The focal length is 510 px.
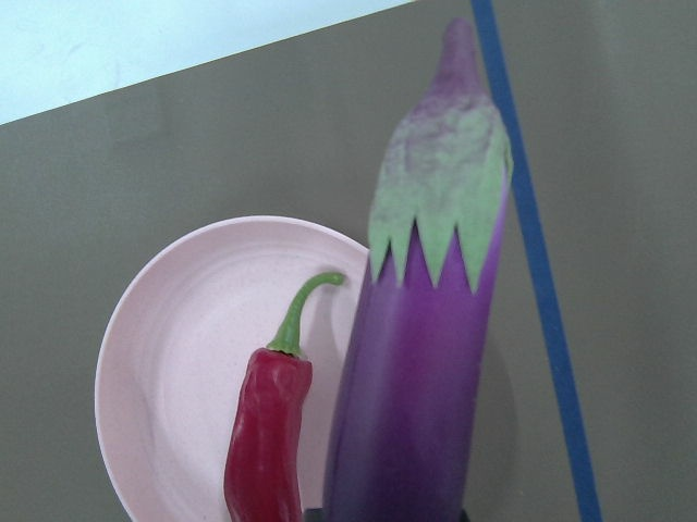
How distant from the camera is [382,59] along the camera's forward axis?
268 mm

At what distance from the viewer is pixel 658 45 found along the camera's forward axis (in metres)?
0.240

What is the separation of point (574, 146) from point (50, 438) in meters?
0.348

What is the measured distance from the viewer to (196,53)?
1.157 ft

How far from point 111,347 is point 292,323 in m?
0.102

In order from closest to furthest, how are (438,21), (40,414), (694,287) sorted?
(694,287) < (438,21) < (40,414)

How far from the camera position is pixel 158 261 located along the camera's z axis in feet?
0.876

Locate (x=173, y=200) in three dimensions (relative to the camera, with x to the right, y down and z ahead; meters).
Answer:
(-0.102, -0.037, 0.296)

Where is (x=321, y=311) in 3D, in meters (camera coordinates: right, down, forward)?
(-0.014, 0.026, 0.270)

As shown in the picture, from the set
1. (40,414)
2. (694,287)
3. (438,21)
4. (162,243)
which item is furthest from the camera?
(40,414)

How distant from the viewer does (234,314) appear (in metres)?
0.280

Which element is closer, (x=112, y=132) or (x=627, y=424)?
(x=627, y=424)

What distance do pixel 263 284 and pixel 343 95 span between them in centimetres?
11.1

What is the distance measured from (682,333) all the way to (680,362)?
0.014 meters

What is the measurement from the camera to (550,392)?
0.823 ft

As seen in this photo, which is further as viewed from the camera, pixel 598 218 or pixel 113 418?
pixel 113 418

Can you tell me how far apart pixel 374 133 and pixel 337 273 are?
0.254 feet

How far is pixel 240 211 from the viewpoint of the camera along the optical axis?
28.7 cm

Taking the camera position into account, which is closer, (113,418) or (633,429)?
(633,429)

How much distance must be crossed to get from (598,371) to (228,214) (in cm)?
21.1

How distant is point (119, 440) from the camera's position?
28.0 centimetres

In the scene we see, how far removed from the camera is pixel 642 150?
9.52 inches

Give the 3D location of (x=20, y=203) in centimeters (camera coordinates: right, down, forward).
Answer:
(-20.8, -3.8, 31.9)
